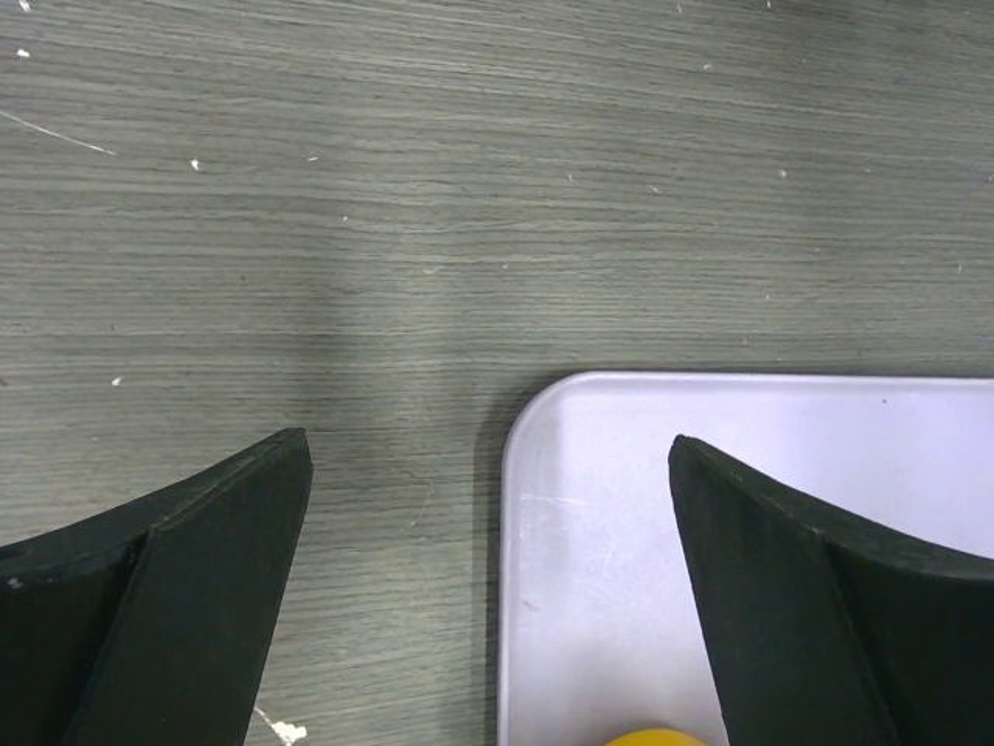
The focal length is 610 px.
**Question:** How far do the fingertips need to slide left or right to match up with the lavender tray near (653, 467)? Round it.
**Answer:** 6 centimeters to the right.

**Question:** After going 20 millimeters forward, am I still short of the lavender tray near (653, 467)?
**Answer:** Yes.

